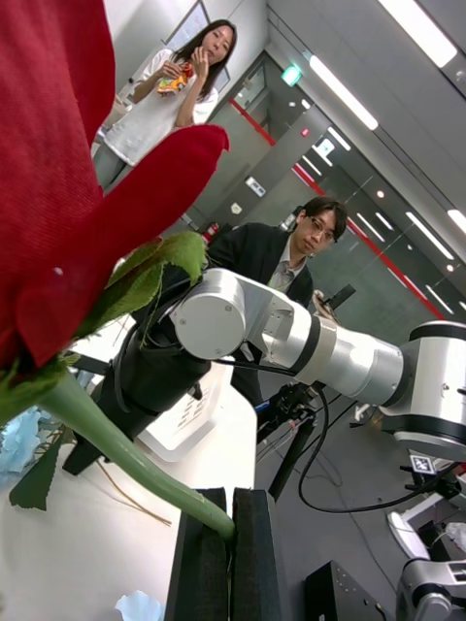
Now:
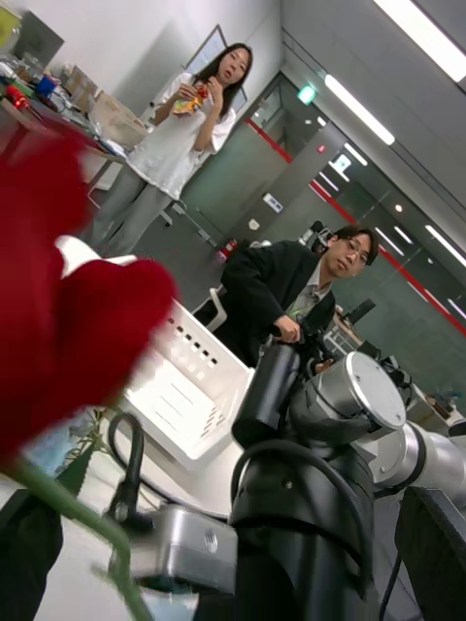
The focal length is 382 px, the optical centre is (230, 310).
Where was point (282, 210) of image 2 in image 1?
[265, 194]
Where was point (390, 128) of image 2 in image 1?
[374, 113]
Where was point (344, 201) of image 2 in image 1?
[326, 186]
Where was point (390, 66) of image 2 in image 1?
[375, 49]
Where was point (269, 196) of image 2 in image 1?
[252, 180]
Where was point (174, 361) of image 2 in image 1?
hidden
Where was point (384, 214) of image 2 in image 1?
[367, 200]
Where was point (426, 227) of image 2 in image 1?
[407, 214]
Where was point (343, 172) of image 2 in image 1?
[326, 156]
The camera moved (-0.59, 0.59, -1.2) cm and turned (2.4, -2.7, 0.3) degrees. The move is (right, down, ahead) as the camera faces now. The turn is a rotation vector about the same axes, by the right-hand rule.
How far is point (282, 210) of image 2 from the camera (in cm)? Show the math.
Match in image 1: (265, 194)
Lens distortion: small
Corrected for the turn = (265, 194) rotated by (-2.4, 2.7, -0.3) degrees = (282, 210)
Parallax in x = 282 - 282 = 0 px, too small to triangulate
Depth by eye ≈ 530.3 cm
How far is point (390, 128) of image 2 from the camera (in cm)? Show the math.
Match in image 1: (374, 113)
Lens distortion: small
Corrected for the turn = (374, 113) rotated by (-2.4, 2.7, -0.3) degrees = (391, 129)
Parallax in x = 391 - 390 = 1 px, too small to triangulate
Depth by eye ≈ 432.0 cm
